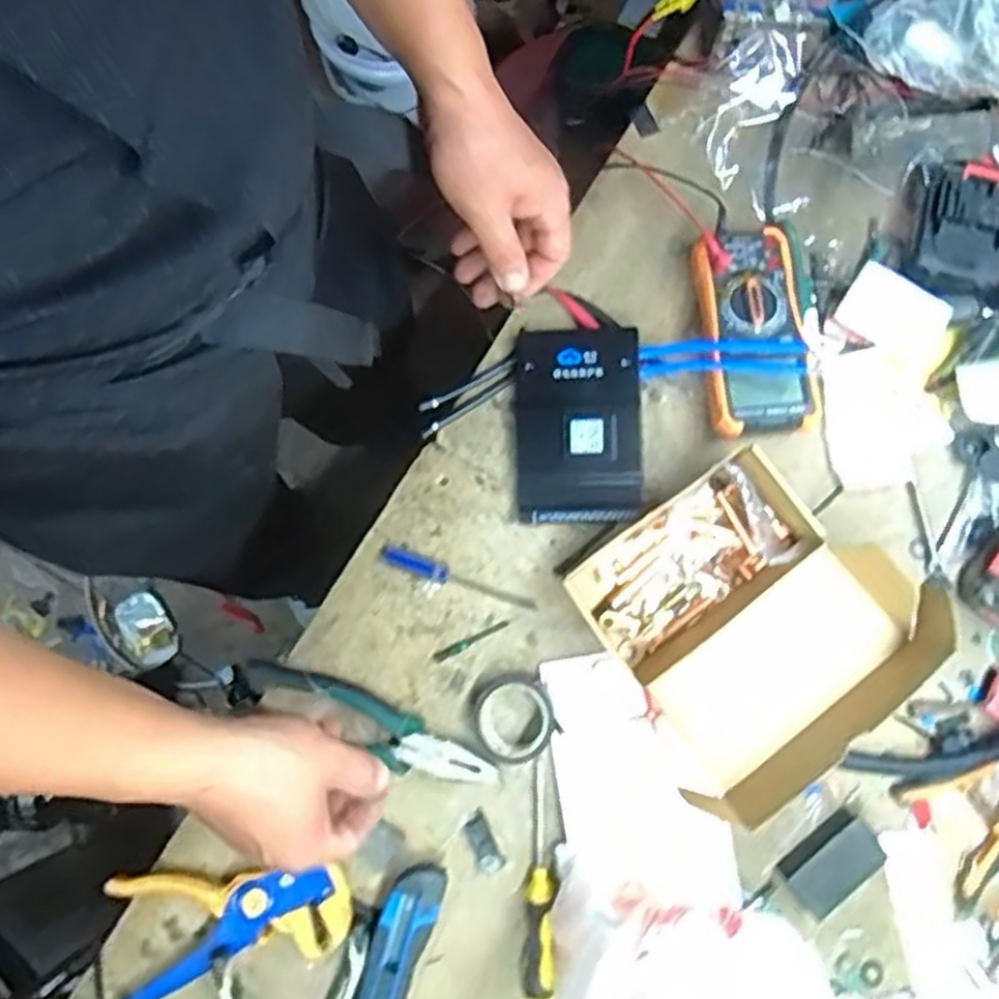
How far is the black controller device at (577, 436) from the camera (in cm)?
66.9
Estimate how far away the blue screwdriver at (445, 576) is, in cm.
64.7
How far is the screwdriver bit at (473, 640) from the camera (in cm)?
64.2
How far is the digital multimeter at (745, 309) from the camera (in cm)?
67.6
